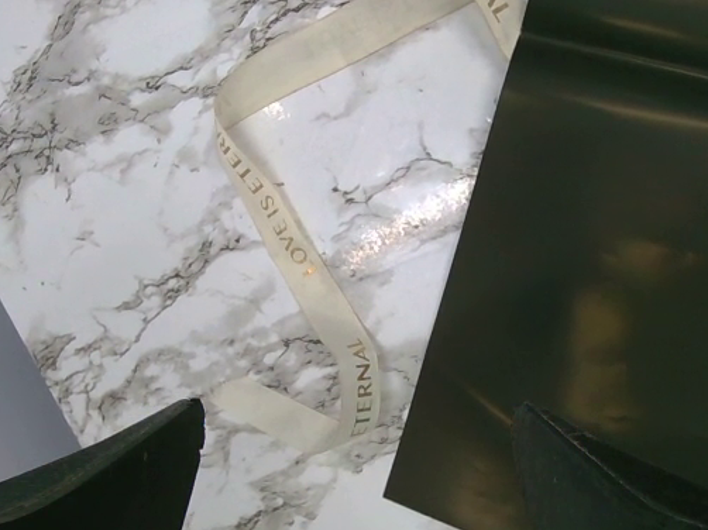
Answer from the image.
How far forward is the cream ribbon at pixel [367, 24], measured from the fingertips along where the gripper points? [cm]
Roughly 22.2cm ahead of the tips.
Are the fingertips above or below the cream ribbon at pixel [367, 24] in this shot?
The fingertips appear below the cream ribbon at pixel [367, 24] in the shot.
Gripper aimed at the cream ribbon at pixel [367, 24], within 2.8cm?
Yes.
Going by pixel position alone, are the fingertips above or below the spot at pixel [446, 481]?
The fingertips appear above the spot at pixel [446, 481] in the 2D image.
